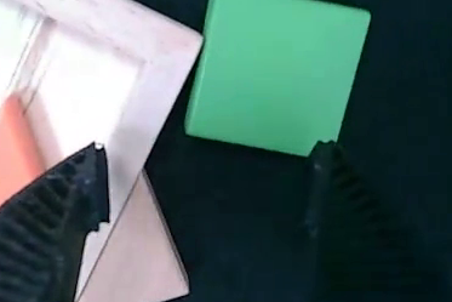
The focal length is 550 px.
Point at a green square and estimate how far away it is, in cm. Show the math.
Location: (279, 61)
Edges: (200, 57), (350, 86)
Size in pixels = √((350 - 200)² + (86 - 57)²) = 153 px
Actual size ≈ 3.5 cm
Depth = focal length × actual size / size in pixels = 550 × 3.5 / 153 = 12.6 cm
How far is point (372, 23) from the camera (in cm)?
13.5
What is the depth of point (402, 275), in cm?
8.8
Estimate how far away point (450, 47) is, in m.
0.14
